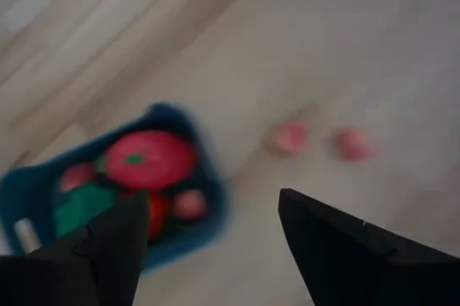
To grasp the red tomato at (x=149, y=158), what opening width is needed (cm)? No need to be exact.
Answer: 4cm
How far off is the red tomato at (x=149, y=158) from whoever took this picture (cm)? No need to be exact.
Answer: 19cm
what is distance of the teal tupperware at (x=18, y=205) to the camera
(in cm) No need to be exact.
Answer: 20cm
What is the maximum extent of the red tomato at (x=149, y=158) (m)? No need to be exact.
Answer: 0.07m
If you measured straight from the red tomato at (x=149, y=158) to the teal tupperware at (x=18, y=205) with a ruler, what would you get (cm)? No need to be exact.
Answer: 11cm
